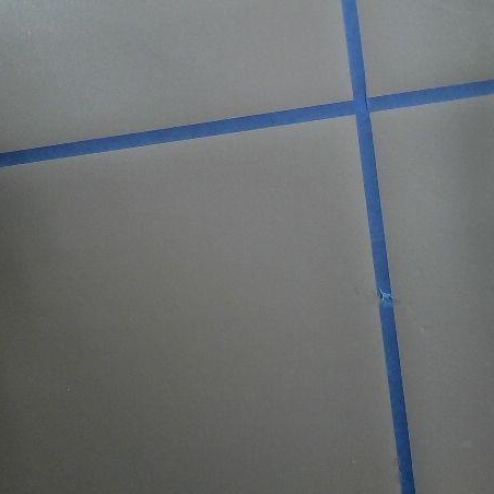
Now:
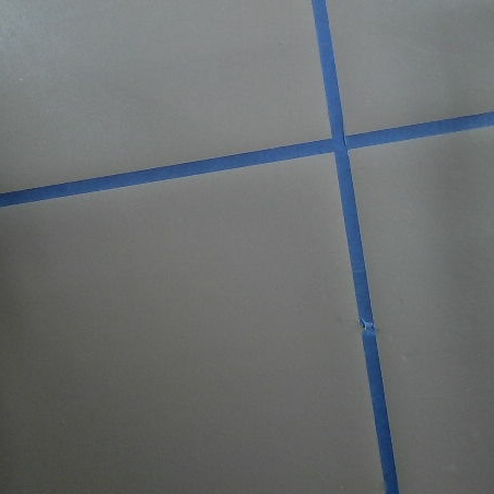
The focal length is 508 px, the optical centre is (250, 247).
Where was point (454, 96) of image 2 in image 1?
[482, 58]
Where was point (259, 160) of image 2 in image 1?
[276, 121]
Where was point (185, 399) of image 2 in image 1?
[194, 369]
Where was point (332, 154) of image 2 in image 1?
[353, 117]
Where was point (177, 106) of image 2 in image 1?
[192, 63]
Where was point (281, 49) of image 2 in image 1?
[302, 5]
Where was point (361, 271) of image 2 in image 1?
[380, 240]
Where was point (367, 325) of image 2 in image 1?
[385, 295]
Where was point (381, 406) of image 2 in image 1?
[397, 379]
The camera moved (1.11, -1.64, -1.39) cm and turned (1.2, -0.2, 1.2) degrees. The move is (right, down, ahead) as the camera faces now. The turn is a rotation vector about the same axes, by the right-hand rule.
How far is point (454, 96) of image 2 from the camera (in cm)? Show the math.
In image 1: (482, 58)
Lens distortion: small
With the camera's turn undone = (482, 58) rotated by (-1.2, 0.2, -1.2) degrees = (478, 65)
Disparity in y = 65 - 96 = -31 px
Pixels from centre = 65 - 247 = -182 px
Depth = (focal length * move down - pixels from centre * move ahead) / disparity = (508 * (-1.64) - (-182) * (-1.39)) / (-31) = (-833.12 - 252.98) / (-31) = -1086.1 / (-31) = 35.0 cm
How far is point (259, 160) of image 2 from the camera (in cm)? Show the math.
In image 1: (276, 121)
Lens distortion: small
With the camera's turn undone = (276, 121) rotated by (-1.2, 0.2, -1.2) degrees = (275, 132)
Disparity in y = 132 - 160 = -28 px
Pixels from centre = 132 - 247 = -115 px
Depth = (focal length * move down - pixels from centre * move ahead) / disparity = (508 * (-1.64) - (-115) * (-1.39)) / (-28) = (-833.12 - 159.85) / (-28) = -992.97 / (-28) = 35.5 cm
